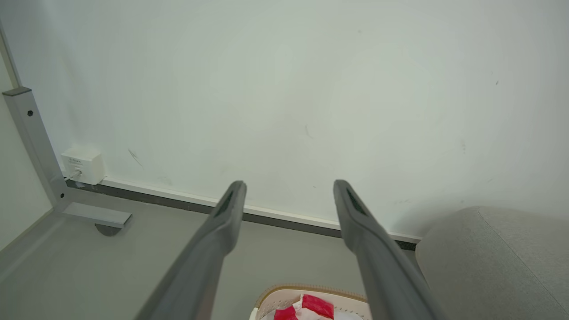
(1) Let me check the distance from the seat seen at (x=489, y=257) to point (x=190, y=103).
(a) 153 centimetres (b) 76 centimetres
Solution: (b) 76 centimetres
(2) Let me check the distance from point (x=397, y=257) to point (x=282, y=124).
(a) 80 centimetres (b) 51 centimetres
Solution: (b) 51 centimetres
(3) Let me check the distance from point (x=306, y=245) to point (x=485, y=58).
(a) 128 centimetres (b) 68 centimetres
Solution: (b) 68 centimetres
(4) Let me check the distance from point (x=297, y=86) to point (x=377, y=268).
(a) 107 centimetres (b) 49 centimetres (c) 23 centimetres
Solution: (b) 49 centimetres
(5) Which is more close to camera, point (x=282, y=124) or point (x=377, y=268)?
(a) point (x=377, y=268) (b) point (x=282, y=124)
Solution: (a) point (x=377, y=268)
